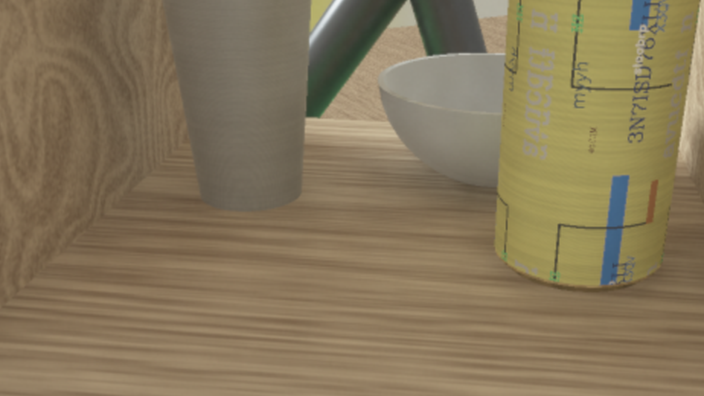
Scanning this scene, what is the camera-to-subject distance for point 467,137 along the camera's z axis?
15.47 inches

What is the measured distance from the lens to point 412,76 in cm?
47.4

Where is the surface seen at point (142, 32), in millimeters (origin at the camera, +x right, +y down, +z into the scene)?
(-97, -77, 438)

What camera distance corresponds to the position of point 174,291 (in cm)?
33.6

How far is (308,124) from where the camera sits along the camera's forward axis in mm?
527

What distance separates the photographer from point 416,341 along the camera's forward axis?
29.8 centimetres

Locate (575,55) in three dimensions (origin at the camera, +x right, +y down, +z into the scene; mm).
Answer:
(73, -47, 296)

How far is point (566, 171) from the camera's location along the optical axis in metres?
0.31

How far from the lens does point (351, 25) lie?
0.77m

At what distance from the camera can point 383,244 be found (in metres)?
0.37
